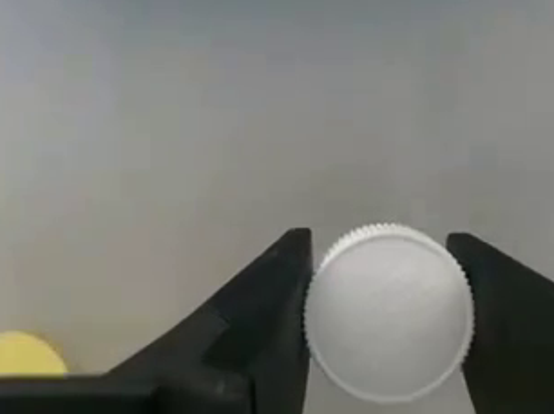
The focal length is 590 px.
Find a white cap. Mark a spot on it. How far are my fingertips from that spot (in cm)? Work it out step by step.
Where the fingertips would meet: pixel (383, 256), depth ≈ 11.0 cm
White cap: pixel (390, 295), depth ≈ 8.9 cm
Forward = object depth - fingertip depth = 8.9 - 11.0 = -2.1 cm
Right of the fingertips ≈ -0.1 cm
Down from the fingertips ≈ 0.3 cm
Distance = √(forward² + right² + down²) = √((-2.1)² + (-0.1)² + 0.3²) = 2.1 cm
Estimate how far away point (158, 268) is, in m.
0.17
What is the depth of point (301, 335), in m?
0.08
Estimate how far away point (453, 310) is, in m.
0.09
